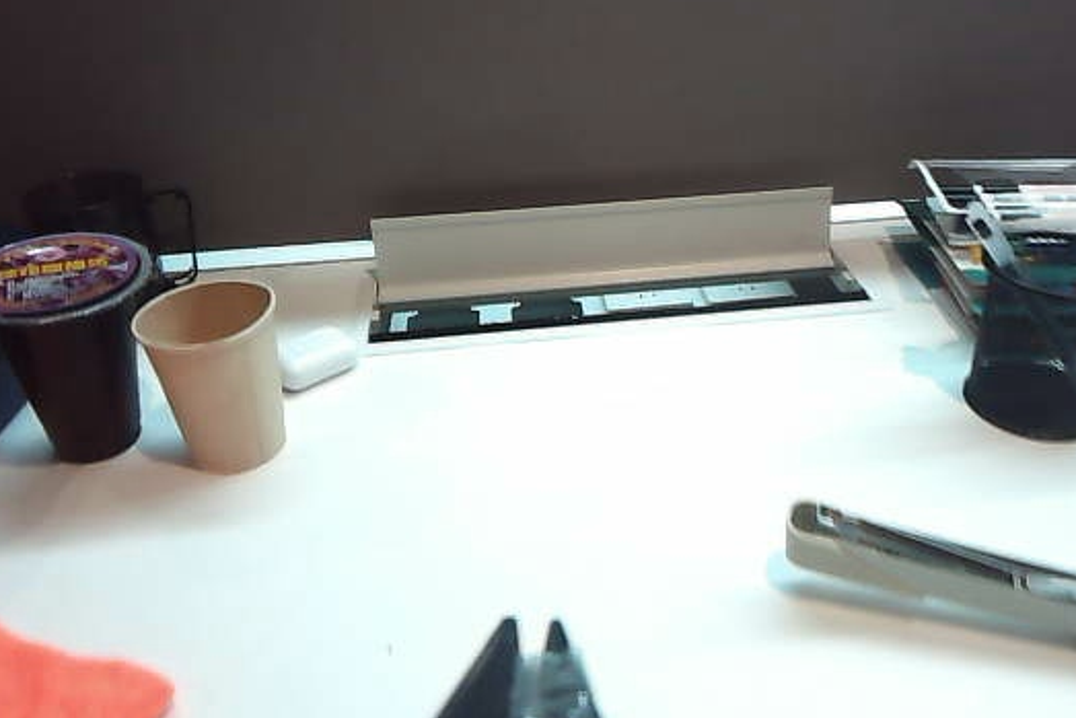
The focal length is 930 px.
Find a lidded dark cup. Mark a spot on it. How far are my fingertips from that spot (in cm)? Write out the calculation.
Where the fingertips would meet: pixel (529, 654), depth ≈ 9.5 cm
Lidded dark cup: pixel (68, 342), depth ≈ 49.4 cm
Ahead = object depth - fingertip depth = 49.4 - 9.5 = 39.9 cm
Right of the fingertips ≈ -28.1 cm
Down from the fingertips ≈ -0.5 cm
Total distance = √(ahead² + right² + down²) = √(39.9² + (-28.1)² + (-0.5)²) = 48.8 cm
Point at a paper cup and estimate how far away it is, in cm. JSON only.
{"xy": [214, 371], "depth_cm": 49.7}
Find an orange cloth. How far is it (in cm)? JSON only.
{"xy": [38, 698], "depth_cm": 38.3}
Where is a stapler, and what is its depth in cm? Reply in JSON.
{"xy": [1015, 583], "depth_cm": 41.4}
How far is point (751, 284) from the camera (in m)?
0.736
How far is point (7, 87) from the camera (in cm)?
66.4
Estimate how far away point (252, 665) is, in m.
0.420
